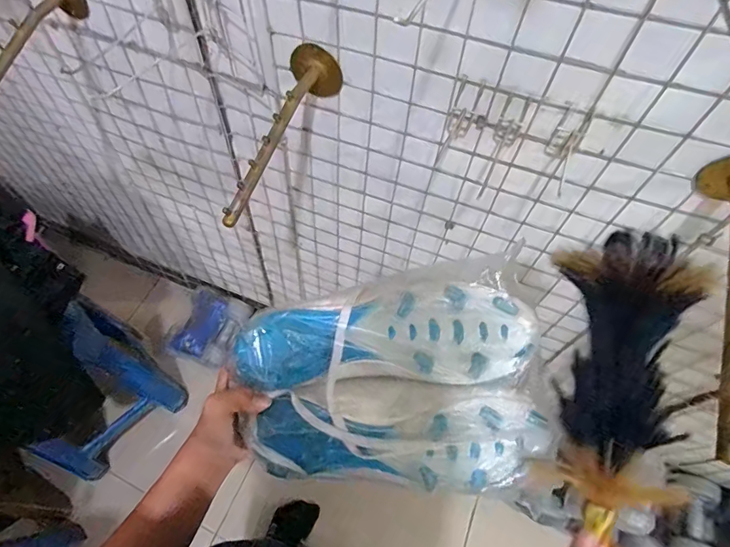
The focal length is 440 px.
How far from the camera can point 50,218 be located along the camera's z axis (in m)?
1.373

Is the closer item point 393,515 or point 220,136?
point 220,136

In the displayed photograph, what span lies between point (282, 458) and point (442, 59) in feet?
1.484

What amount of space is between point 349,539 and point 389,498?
0.154m

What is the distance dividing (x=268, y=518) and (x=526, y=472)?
1031 millimetres

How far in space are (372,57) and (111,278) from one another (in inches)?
56.92

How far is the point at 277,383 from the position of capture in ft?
1.228

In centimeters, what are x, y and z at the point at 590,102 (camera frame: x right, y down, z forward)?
(23.9, -18.4, 49.3)

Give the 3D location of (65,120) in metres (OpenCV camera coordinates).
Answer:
(-0.688, -0.352, 0.959)

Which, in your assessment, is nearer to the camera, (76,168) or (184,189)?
(184,189)

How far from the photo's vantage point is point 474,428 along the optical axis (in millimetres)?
370

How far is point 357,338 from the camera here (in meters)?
0.378

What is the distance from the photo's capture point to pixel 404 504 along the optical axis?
1268mm

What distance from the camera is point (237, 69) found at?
0.622 metres

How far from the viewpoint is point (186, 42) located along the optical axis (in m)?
0.631

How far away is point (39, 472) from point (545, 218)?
1294 mm

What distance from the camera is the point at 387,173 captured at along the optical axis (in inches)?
27.67

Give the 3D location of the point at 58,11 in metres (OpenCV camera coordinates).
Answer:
(-0.476, -0.406, 0.644)

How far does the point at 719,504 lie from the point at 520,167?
110.3 centimetres

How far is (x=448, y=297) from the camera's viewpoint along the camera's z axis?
365 mm

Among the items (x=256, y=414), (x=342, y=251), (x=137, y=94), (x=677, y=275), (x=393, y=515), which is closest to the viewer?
(x=677, y=275)

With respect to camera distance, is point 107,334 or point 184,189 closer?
point 184,189

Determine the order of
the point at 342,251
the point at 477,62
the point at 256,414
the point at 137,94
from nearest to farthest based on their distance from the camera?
the point at 256,414 < the point at 477,62 < the point at 137,94 < the point at 342,251
